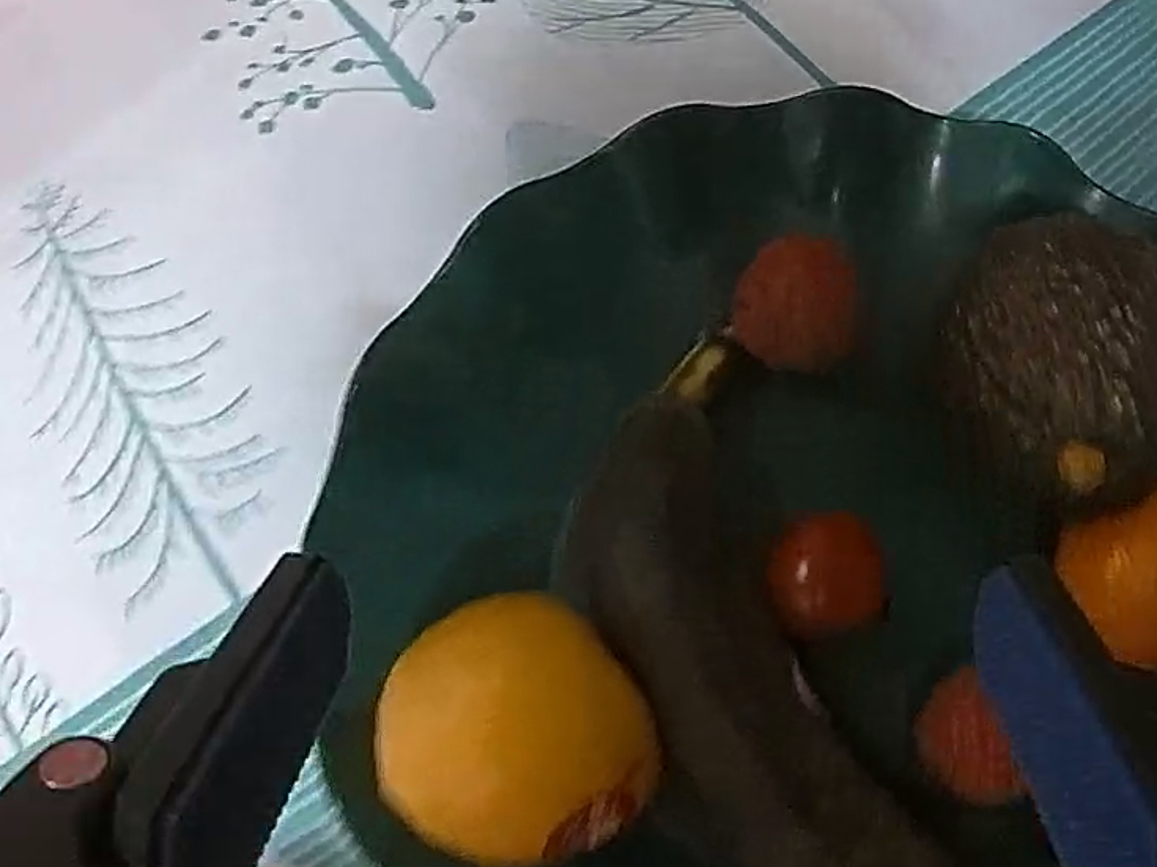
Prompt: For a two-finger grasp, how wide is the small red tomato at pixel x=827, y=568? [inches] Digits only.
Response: 0.9

